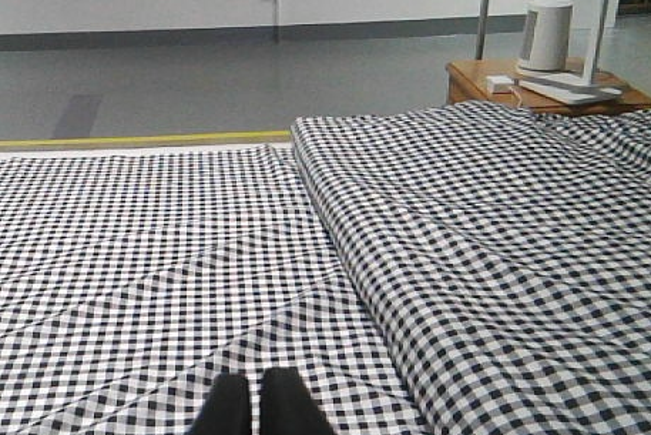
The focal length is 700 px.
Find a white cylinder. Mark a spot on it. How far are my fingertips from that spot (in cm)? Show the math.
Where the fingertips would meet: at (260, 420), depth ≈ 12.0 cm
White cylinder: at (546, 46), depth ≈ 190.6 cm
Forward = object depth - fingertip depth = 190.6 - 12.0 = 178.6 cm
Right of the fingertips ≈ 77.3 cm
Down from the fingertips ≈ -56.6 cm
Distance = sqrt(forward^2 + right^2 + down^2) = sqrt(178.6^2 + 77.3^2 + (-56.6)^2) = 202.7 cm
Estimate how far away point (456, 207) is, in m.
1.051
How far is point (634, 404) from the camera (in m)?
0.637
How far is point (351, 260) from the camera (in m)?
0.996
